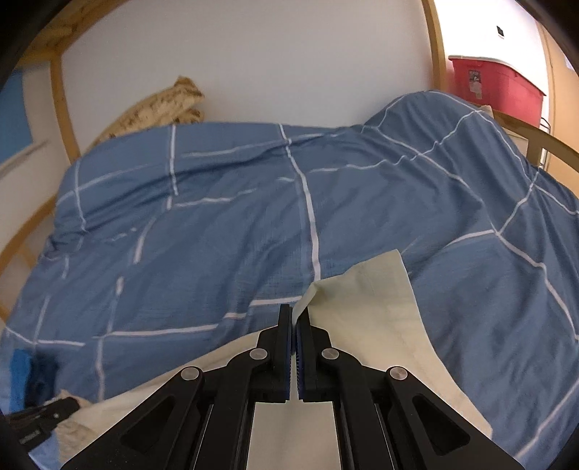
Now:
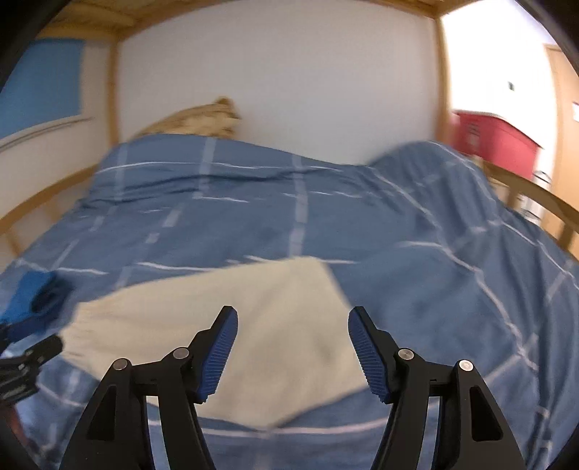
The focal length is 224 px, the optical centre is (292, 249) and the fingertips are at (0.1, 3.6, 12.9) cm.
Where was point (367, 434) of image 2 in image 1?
out of view
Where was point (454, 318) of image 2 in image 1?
[530, 341]
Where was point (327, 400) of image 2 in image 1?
out of view
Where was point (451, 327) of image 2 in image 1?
[527, 355]
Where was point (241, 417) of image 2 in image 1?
out of view
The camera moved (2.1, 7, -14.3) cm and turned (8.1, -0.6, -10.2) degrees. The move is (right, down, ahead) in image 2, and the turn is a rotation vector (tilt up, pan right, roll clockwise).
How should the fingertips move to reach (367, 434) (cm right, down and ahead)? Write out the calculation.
Match in image 1: out of view, so can't triangulate
Depth ≈ 14.4 cm
Right of the camera ≈ 6.9 cm
Down from the camera ≈ 17.1 cm
From the fingertips = (right, down, depth) - fingertips = (6.9, 17.1, 14.4) - (0.1, 3.6, 12.9) = (6.8, 13.5, 1.5) cm
Between the fingers? no
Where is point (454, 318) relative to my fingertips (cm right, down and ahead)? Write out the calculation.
Match in image 1: (530, 341)
Lens distortion: too large to triangulate
Depth ≈ 24.4 cm
Right of the camera ≈ 22.9 cm
Down from the camera ≈ 9.8 cm
From the fingertips = (right, down, depth) - fingertips = (22.9, 9.8, 24.4) - (0.1, 3.6, 12.9) = (22.8, 6.2, 11.5) cm
Between the fingers? no
